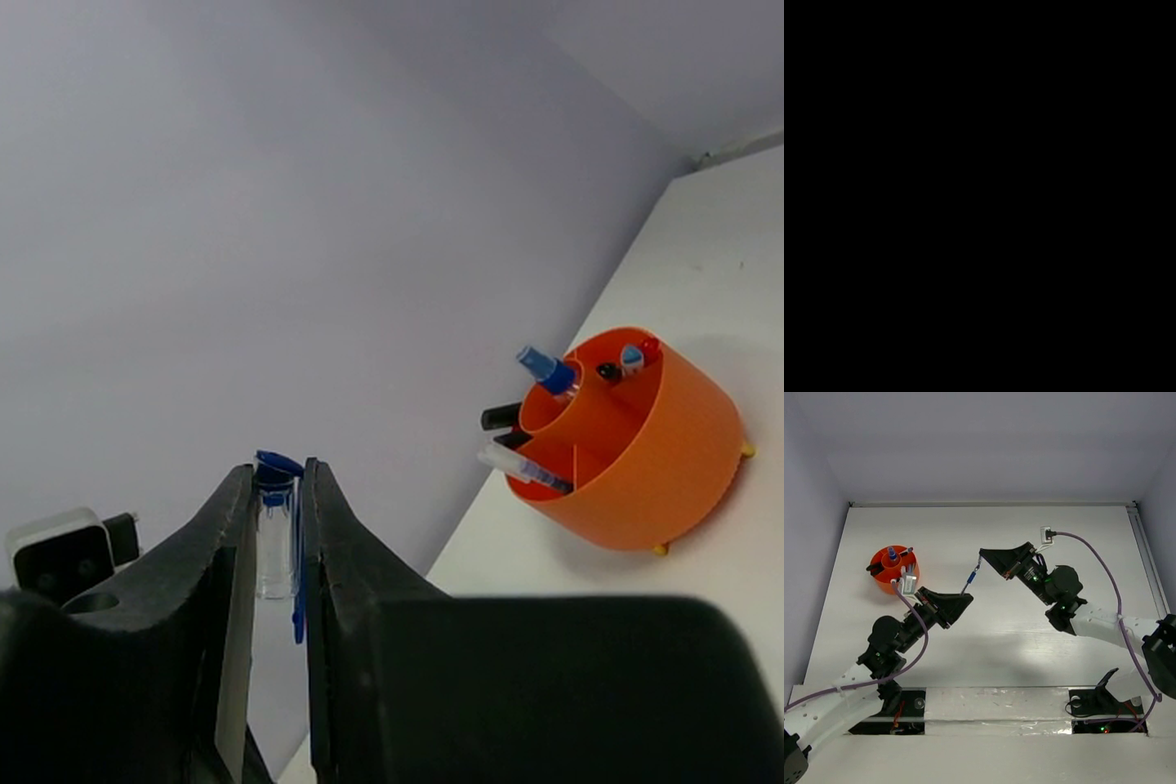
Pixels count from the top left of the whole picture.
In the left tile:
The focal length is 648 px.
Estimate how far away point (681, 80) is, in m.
0.65
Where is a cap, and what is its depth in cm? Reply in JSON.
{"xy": [280, 465], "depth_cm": 15.2}
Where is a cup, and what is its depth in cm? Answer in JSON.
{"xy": [646, 474], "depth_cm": 39.5}
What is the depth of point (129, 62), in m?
0.64
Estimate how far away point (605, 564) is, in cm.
48.6
